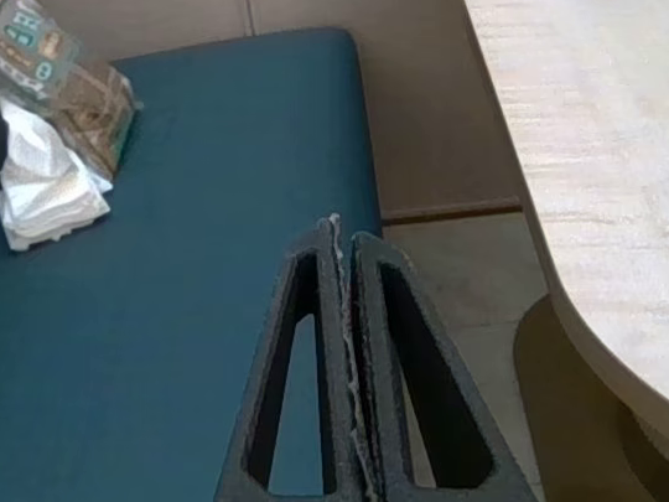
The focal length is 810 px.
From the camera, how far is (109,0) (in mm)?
1378

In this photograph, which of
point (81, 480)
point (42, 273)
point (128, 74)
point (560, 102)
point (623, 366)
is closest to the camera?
point (623, 366)

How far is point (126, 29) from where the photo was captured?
55.70 inches

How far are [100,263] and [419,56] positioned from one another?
2.601ft

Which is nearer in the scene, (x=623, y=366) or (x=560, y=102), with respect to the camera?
(x=623, y=366)

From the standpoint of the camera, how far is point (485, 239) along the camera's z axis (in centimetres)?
166.3

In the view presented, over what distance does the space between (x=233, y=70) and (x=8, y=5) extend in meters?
0.376

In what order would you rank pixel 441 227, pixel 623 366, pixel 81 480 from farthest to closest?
pixel 441 227, pixel 81 480, pixel 623 366

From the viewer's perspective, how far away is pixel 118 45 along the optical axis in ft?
4.706

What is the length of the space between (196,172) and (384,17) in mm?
550

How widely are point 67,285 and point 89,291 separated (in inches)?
1.32

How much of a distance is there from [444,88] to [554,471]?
28.88 inches

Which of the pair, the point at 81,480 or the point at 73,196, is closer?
the point at 81,480

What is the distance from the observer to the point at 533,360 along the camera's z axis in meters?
1.323

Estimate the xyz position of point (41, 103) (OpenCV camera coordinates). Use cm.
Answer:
(-36.7, -18.5, 98.9)

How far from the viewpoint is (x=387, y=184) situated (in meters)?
1.673

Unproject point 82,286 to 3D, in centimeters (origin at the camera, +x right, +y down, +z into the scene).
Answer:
(-29.1, 4.1, 90.8)

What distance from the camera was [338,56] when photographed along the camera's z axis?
1.296 metres

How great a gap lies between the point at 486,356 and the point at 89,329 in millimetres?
778

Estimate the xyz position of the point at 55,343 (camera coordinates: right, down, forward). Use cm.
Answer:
(-29.9, 9.9, 83.8)

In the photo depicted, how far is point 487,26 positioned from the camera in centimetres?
62.8

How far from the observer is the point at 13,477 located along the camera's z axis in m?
0.705

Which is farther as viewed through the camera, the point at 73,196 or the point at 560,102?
the point at 73,196
